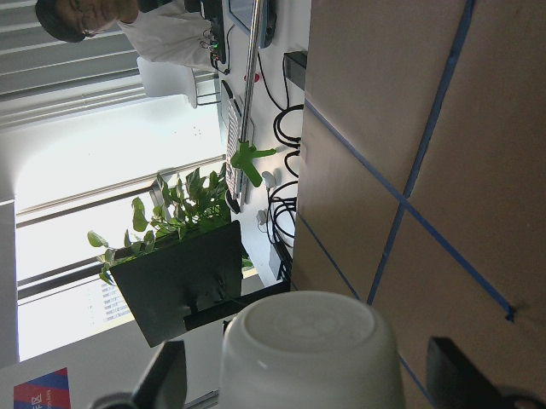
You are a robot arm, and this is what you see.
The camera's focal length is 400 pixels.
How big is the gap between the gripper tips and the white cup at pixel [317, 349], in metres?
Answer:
0.041 m.
